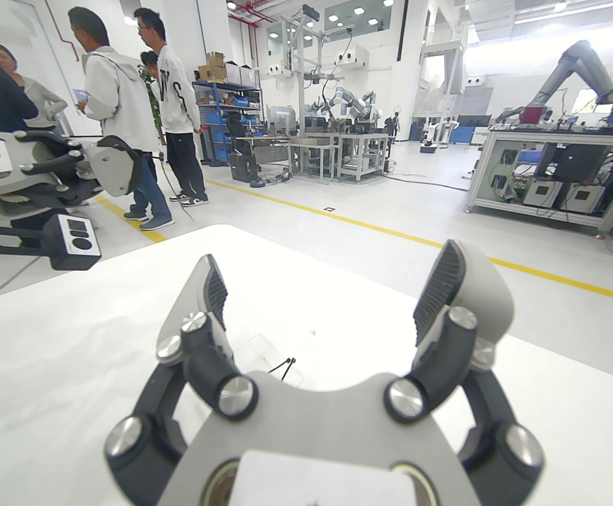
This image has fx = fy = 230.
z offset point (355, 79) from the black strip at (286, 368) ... 5.7m
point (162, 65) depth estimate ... 2.1m
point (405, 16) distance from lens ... 4.9m
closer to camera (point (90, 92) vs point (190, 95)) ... Point (90, 92)
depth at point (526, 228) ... 2.2m
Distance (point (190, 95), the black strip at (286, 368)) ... 2.9m
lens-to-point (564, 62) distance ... 1.9m
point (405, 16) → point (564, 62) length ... 4.9m
